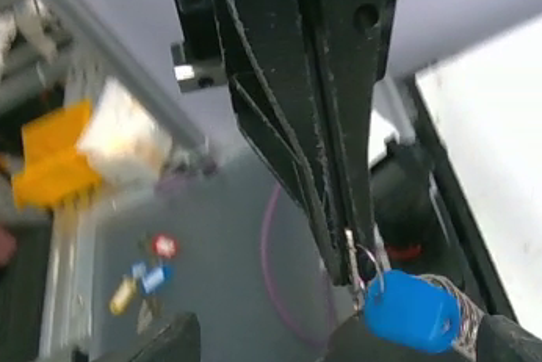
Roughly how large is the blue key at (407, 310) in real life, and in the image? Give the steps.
Actual span ≈ 3.2 cm
Endpoints: (365, 295), (459, 328)
Span in pixels = sqrt((459 - 365)^2 + (328 - 295)^2) = 100 px
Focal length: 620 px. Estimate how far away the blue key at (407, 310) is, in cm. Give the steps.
Distance from the camera = focal length * actual span / span in pixels = 620 * 3.2 / 100 = 19.8 cm
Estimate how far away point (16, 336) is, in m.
2.19
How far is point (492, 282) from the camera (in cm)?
63.9
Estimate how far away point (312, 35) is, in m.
0.18
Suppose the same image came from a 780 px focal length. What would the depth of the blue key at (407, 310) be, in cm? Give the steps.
Distance from the camera = focal length * actual span / span in pixels = 780 * 3.2 / 100 = 25.0 cm
